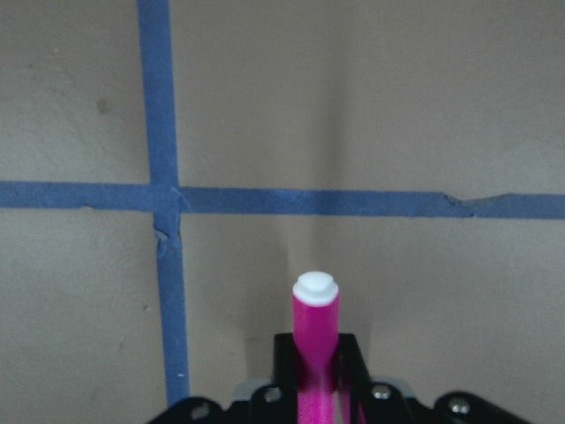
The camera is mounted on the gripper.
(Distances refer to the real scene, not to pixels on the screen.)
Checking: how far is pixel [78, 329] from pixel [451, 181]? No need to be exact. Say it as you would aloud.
One hundred fifty-eight millimetres.
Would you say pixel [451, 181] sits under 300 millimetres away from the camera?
Yes.
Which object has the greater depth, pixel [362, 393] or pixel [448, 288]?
Pixel [448, 288].
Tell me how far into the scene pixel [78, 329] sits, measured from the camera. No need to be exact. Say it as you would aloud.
One hundred sixty-seven millimetres.
